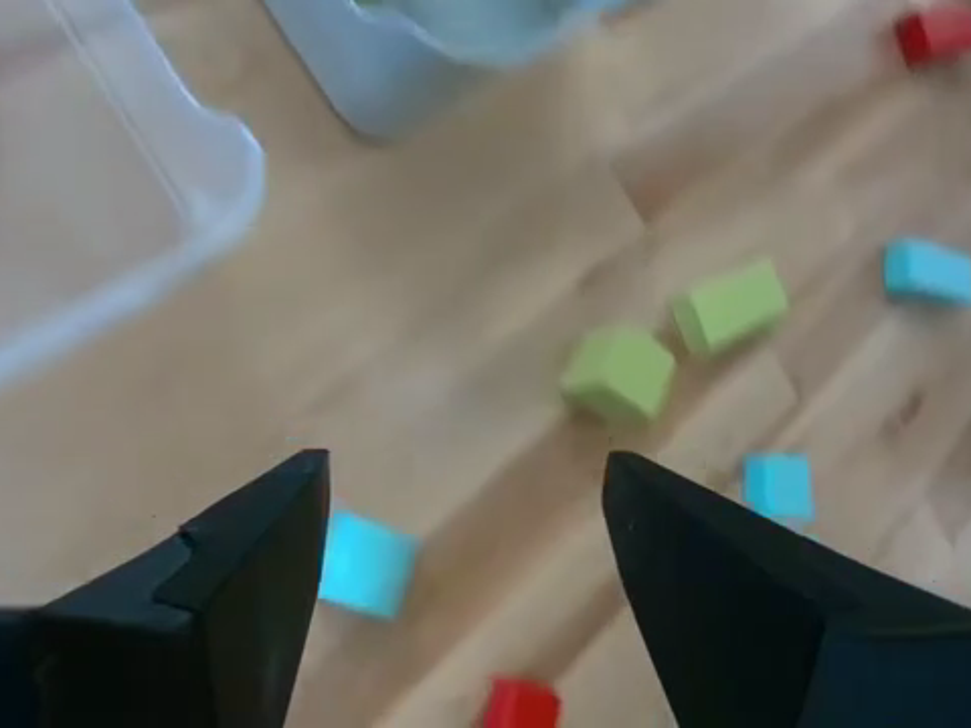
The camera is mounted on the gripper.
Looking at the picture, are the fingertips to the right or to the left of the teal cube @ (775, 472)?
A. left B. right
A

With the teal block @ (371, 553) as reference, pick right or left: where is the teal cube @ (775, 472) in the image?
A. left B. right
B

Can you tell me whether the gripper should move up or down in the image to get closer to the teal block @ (371, 553)?
A. up B. down
B

